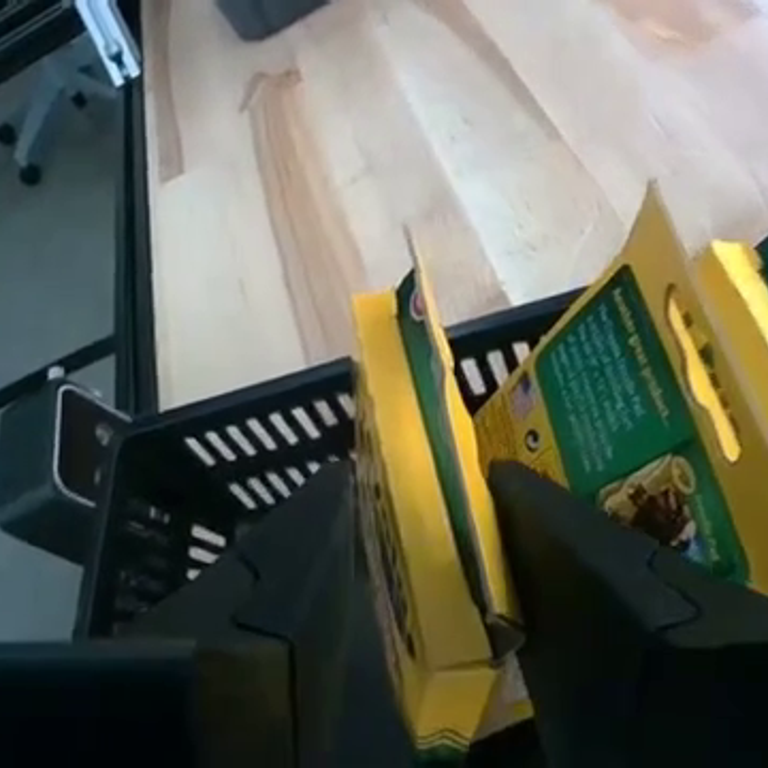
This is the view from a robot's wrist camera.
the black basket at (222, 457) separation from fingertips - 0.11 m
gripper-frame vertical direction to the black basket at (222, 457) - down
